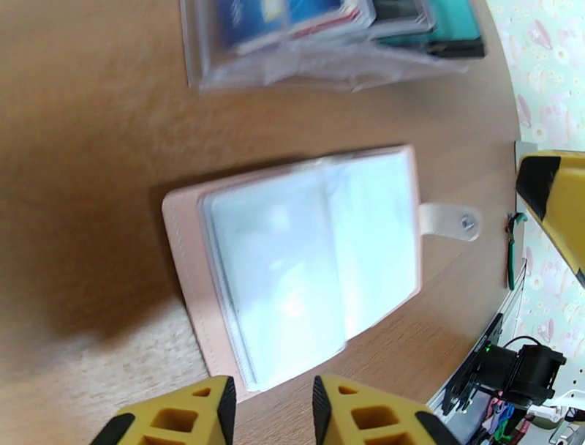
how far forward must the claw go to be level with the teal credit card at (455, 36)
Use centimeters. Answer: approx. 7.1 cm
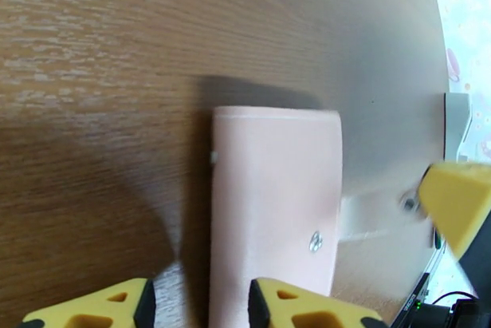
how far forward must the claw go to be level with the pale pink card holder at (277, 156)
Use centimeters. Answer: approx. 3.0 cm
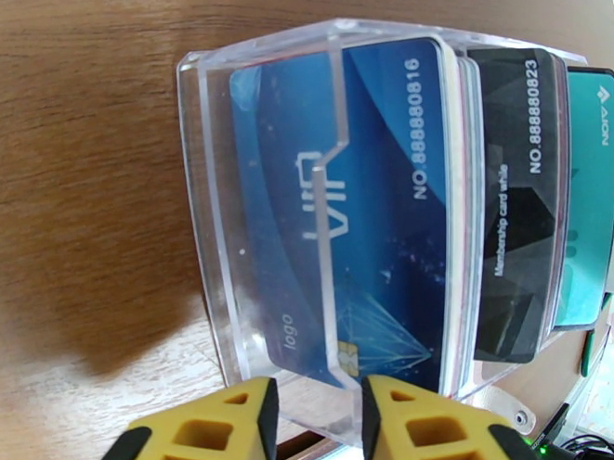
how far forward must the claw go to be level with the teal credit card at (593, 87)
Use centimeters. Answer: approx. 4.2 cm
